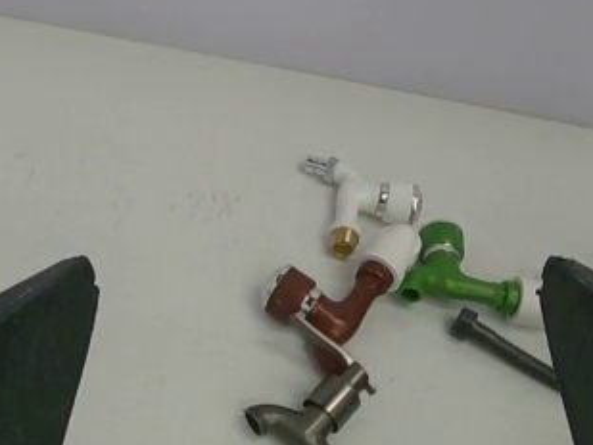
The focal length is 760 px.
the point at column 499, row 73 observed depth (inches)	32.2
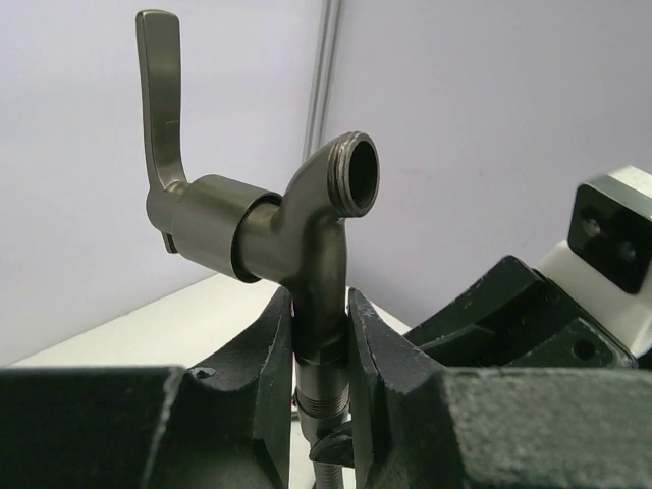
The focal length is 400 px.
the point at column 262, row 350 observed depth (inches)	3.5
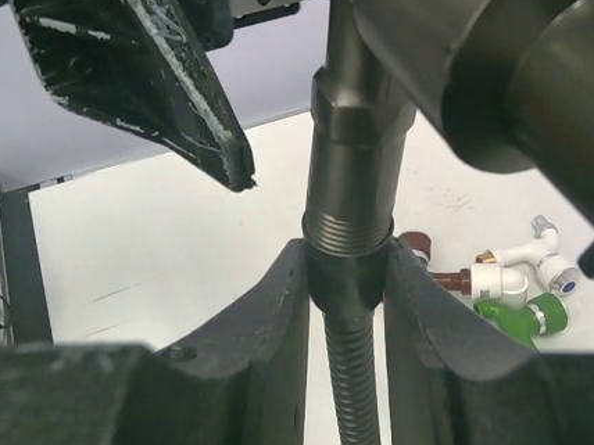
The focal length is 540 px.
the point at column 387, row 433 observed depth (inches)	18.4
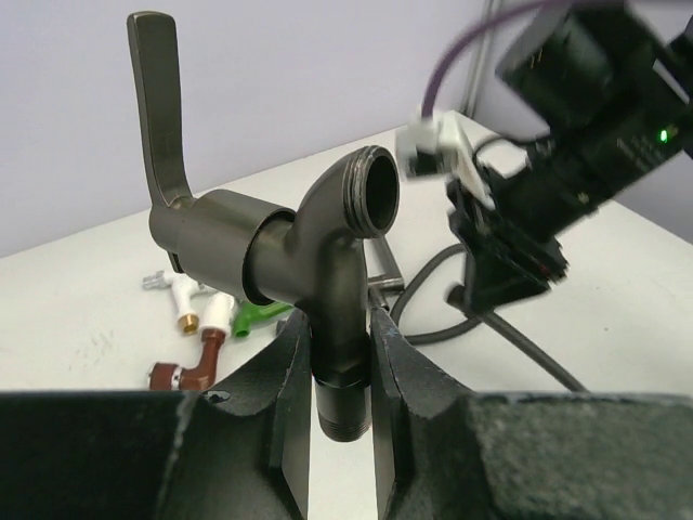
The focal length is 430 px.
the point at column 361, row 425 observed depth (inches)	5.4
